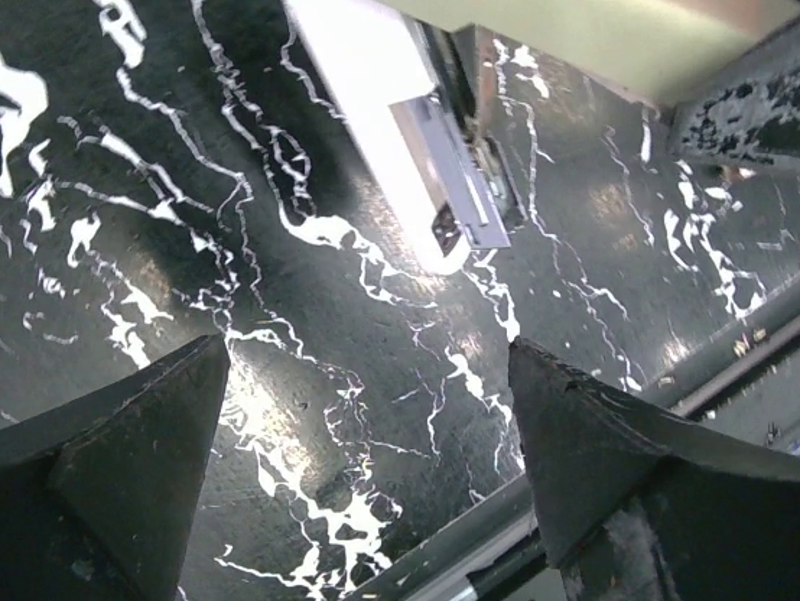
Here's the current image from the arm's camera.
The stapler at <724, 51>, left or right of the fingertips, and how much?
[A] left by 6.4 centimetres [B] right by 6.4 centimetres
[B] right by 6.4 centimetres
How far must the end effector move forward until its tips are level with the stapler at <724, 51>? Use centimetres.
1.3 centimetres
